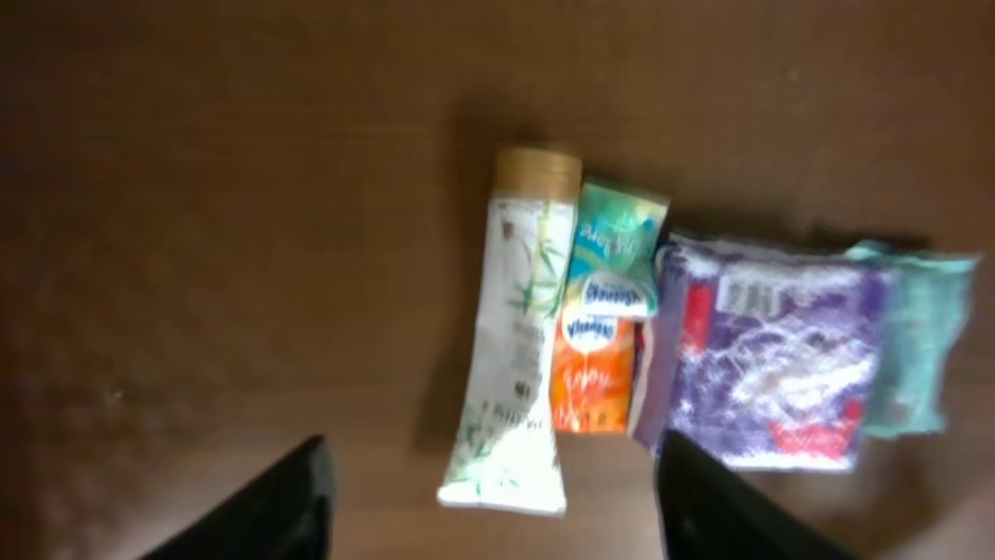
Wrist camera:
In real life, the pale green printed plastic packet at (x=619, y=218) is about 6.8cm long.
